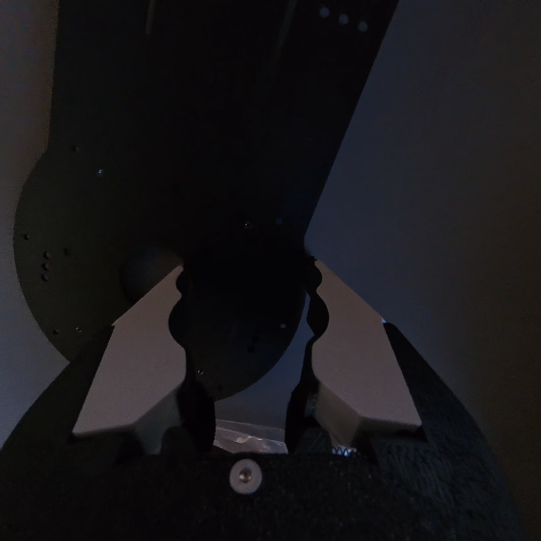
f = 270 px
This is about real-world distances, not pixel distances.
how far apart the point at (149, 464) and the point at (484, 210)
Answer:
Approximately 0.186 m.
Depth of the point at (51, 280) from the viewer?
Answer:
Approximately 0.140 m.
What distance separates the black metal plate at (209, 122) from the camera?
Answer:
Approximately 0.132 m.
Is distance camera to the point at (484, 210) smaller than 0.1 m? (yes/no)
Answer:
No.
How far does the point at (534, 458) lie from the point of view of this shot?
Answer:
Approximately 0.167 m.
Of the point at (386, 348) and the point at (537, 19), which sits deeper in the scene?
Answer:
The point at (537, 19).
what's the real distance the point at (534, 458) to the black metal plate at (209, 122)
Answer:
Approximately 0.264 m.
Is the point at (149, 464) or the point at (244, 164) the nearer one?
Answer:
The point at (149, 464).
